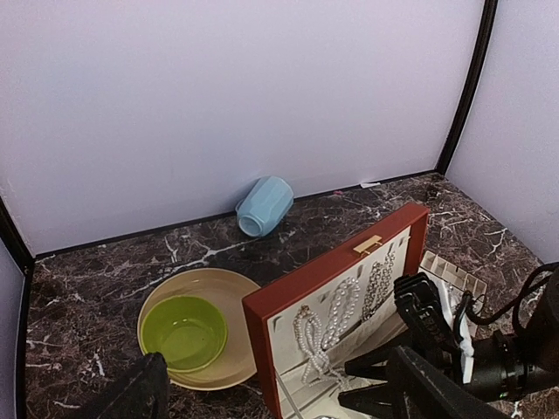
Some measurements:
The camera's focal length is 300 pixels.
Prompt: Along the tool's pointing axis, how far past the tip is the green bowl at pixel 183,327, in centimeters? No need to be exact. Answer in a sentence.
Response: Moving straight along its axis, the tool tip reaches the level of the green bowl at pixel 183,327 after 22 cm.

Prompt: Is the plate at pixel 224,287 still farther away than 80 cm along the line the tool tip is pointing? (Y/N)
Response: N.

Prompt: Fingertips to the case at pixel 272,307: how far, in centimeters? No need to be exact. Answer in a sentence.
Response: Distance from the claw tips to the case at pixel 272,307 is estimated at 12 cm.

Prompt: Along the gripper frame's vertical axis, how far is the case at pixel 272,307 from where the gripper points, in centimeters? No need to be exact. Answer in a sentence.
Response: The TCP, moving up or down in the gripper's own frame to center on the case at pixel 272,307, needs to go 6 cm down.

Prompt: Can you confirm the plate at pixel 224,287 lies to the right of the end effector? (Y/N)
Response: N.

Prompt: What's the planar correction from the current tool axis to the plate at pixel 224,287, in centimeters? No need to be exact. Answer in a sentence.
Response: In gripper coordinates, pointing the fingers straight at the plate at pixel 224,287 calls for a shift of 8 cm left and 21 cm down.

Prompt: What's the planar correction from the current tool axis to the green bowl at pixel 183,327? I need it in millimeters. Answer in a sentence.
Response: The sideways and vertical offset from the gripper's axis to the green bowl at pixel 183,327 is 128 mm left and 220 mm down.

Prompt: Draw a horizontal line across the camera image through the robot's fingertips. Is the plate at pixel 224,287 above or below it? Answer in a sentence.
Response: In the camera image, the plate at pixel 224,287 is above the robot's fingertips.

